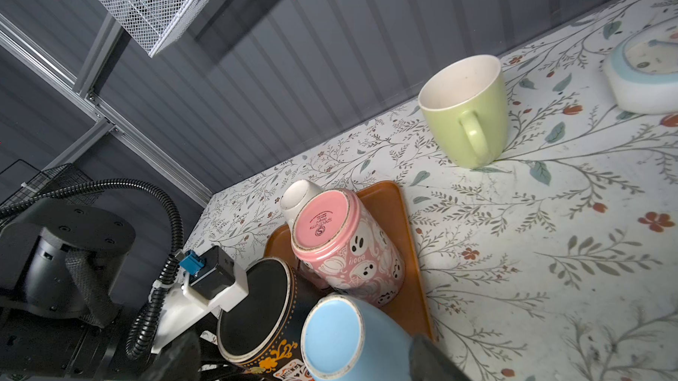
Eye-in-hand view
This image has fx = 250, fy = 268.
Prompt: With x increasing rightward in the image, would sorting the list [the light green mug at pixel (x=471, y=120), the light blue mug at pixel (x=353, y=343)] by ascending x leave it unchanged?
Response: no

Prompt: If the arm must approach the pink mug at pixel (x=341, y=243) from the side without crossing over the light green mug at pixel (x=471, y=120) in the image, should it come from the left or right?
Response: left

Prompt: After applying np.flipud to the image, which would appear higher, the pink mug at pixel (x=341, y=243) or the light green mug at pixel (x=471, y=120)?
Response: the pink mug

